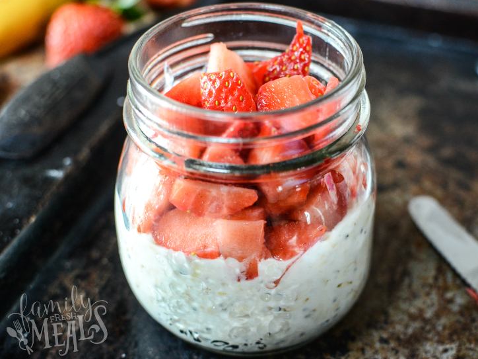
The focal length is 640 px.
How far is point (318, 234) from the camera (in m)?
0.19
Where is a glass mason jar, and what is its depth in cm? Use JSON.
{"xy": [253, 207], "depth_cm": 18.8}
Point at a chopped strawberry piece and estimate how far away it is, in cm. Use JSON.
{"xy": [210, 198], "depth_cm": 18.7}
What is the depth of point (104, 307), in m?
0.24
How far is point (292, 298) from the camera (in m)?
0.20
